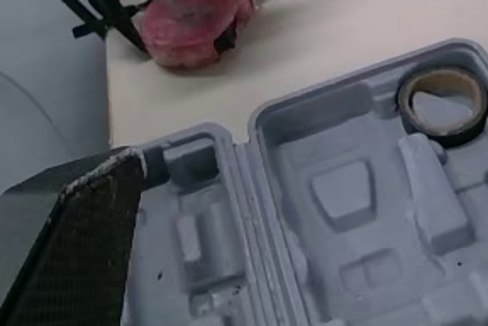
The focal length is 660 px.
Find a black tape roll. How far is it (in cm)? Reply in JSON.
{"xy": [463, 82], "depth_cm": 32.2}
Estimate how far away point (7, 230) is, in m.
0.069
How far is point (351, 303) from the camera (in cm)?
26.8
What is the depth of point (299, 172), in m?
0.317
